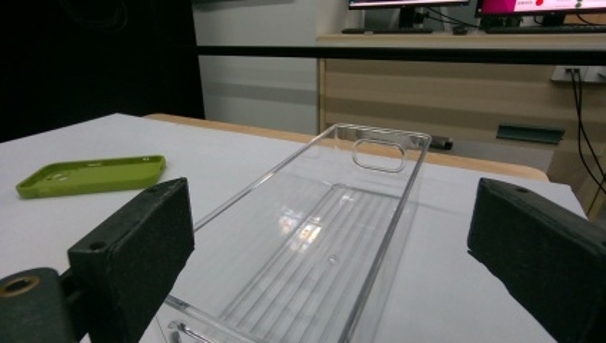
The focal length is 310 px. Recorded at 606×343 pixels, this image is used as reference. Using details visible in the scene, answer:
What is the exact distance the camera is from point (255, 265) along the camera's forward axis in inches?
8.97

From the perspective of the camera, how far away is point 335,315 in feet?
0.646

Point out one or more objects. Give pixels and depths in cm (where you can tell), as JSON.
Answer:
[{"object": "clear tray", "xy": [336, 236]}, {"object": "phone case", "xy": [92, 176], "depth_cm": 38.7}]

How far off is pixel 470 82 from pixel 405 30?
17.19 inches

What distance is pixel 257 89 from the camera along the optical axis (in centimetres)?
168.4

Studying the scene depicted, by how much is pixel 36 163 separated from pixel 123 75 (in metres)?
1.195

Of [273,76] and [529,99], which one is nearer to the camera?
[529,99]

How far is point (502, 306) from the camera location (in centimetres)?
20.0

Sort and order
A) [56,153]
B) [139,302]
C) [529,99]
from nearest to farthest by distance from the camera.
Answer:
[139,302], [56,153], [529,99]

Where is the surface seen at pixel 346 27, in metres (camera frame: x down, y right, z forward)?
(-0.789, 0.244, 1.708)

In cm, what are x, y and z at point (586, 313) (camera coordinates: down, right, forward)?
(2.9, 5.7, 6.2)

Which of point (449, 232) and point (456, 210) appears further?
point (456, 210)

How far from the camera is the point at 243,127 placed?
641 mm

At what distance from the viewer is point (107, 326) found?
0.061 metres

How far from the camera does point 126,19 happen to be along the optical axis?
1391 millimetres

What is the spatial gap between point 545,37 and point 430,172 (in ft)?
3.638

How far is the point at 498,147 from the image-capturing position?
1.303 meters

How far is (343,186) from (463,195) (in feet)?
0.423
